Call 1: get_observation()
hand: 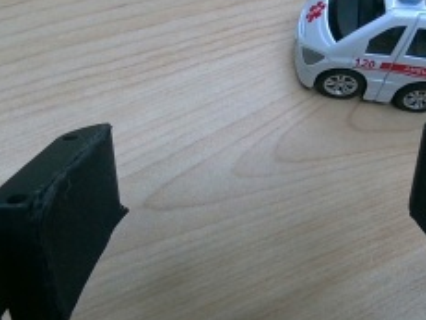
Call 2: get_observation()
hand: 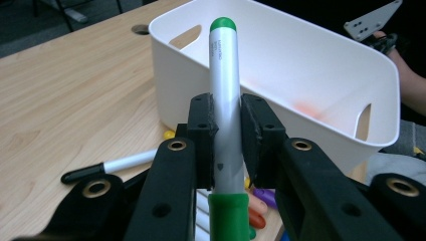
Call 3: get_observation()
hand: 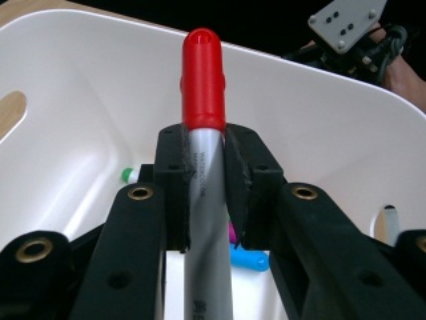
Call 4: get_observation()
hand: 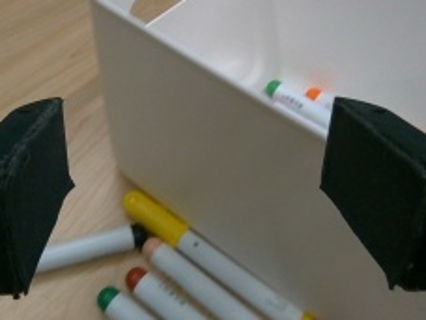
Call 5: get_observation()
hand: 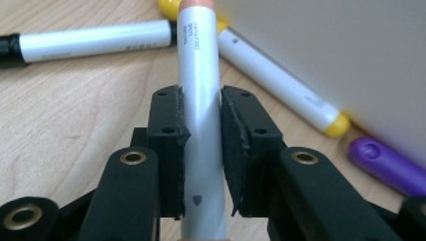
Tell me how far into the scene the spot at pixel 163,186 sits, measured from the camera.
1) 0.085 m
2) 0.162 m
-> 1) 0.085 m
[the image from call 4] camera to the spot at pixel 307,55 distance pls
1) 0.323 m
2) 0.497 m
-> 1) 0.323 m
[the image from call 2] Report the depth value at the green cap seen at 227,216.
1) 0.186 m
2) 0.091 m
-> 2) 0.091 m
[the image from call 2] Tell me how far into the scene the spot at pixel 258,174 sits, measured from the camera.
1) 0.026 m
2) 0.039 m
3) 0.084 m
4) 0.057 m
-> 3) 0.084 m
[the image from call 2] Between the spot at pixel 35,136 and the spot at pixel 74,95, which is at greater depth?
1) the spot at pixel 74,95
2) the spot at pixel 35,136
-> 1) the spot at pixel 74,95
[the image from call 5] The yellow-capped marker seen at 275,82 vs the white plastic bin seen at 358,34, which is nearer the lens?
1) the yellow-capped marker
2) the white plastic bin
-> 2) the white plastic bin
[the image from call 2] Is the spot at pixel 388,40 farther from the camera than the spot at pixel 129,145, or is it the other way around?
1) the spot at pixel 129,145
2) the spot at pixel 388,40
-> 2) the spot at pixel 388,40
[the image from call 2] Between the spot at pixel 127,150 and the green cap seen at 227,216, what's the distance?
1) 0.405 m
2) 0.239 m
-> 2) 0.239 m
